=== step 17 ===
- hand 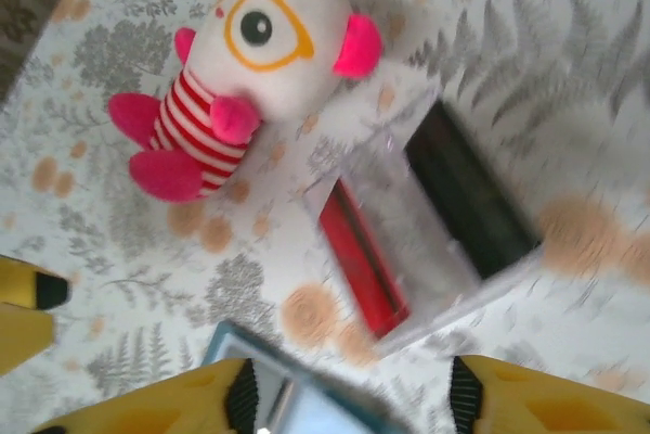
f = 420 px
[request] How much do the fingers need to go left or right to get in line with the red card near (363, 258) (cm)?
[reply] Right by 0.8cm.
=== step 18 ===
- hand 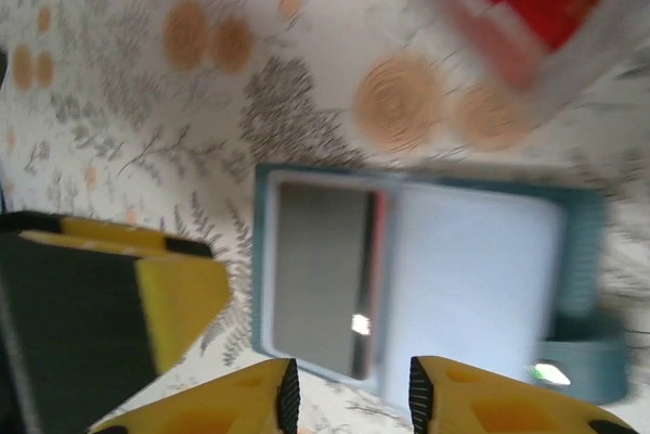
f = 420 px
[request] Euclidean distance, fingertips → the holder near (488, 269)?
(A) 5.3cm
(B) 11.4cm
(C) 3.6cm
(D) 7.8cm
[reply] D
